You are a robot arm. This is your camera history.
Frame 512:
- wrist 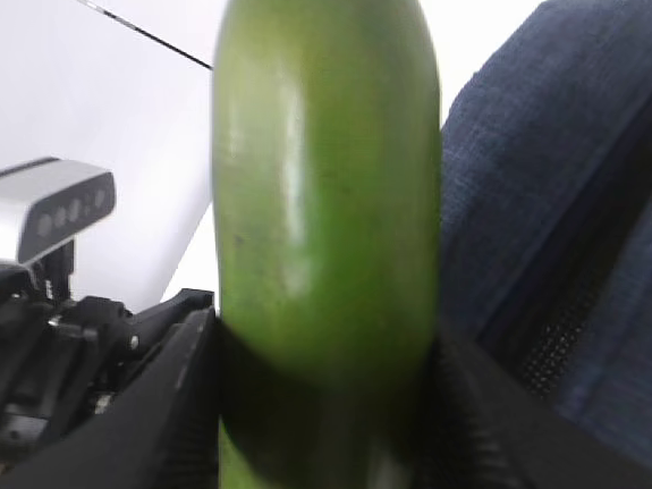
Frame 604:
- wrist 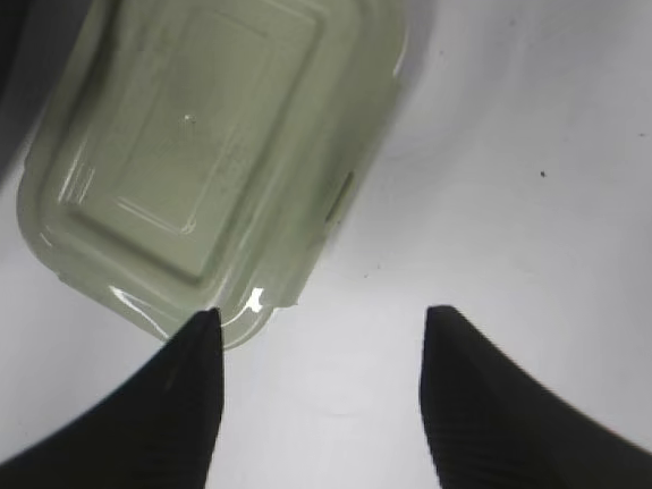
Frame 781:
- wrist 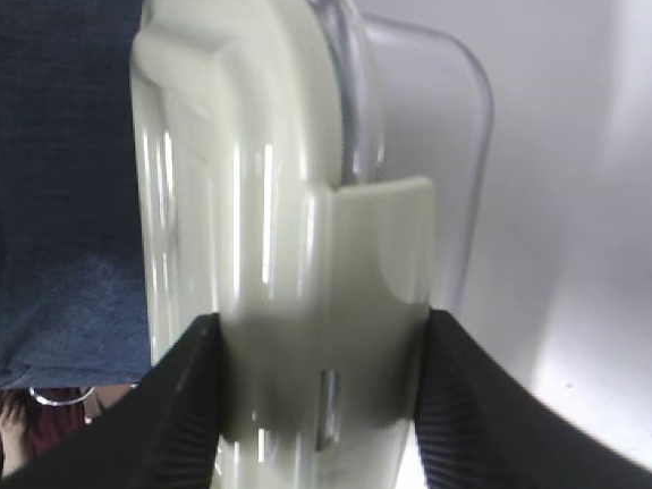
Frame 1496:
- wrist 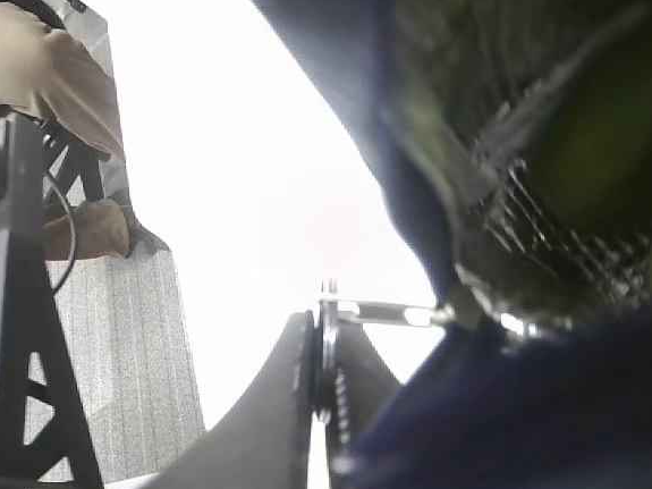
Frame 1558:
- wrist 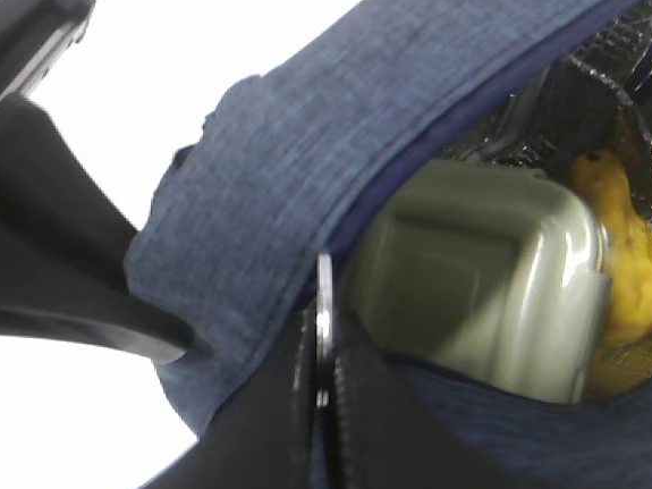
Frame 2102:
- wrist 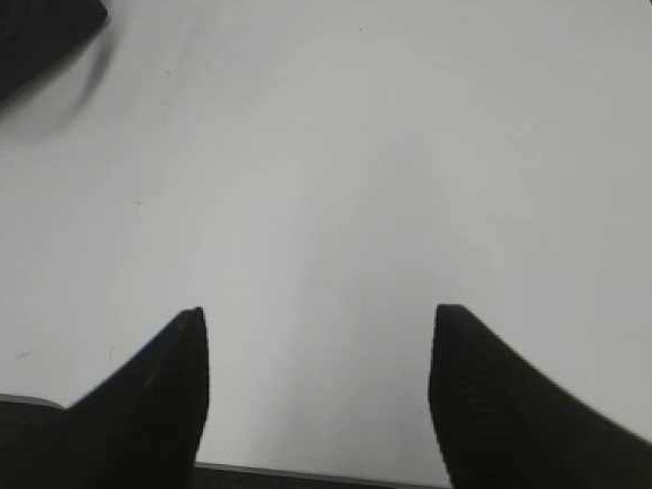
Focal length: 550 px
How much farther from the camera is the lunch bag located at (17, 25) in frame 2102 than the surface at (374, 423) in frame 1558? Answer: 0.290 metres
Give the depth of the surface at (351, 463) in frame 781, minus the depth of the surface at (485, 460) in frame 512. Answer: 0.036 metres
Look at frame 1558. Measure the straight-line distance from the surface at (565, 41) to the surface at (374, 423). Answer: 0.081 metres
